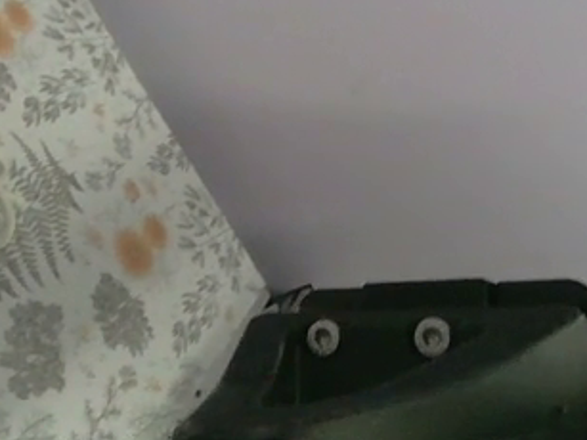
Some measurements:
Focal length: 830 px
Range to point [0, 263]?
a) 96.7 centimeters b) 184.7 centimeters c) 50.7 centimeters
c
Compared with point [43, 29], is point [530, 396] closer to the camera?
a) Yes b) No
a
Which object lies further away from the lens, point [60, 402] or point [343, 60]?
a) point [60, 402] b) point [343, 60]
b
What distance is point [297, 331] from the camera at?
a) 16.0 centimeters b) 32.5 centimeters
a
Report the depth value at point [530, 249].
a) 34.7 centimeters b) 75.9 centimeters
b
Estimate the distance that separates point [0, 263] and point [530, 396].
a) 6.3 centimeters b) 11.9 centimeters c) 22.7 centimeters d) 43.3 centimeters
d
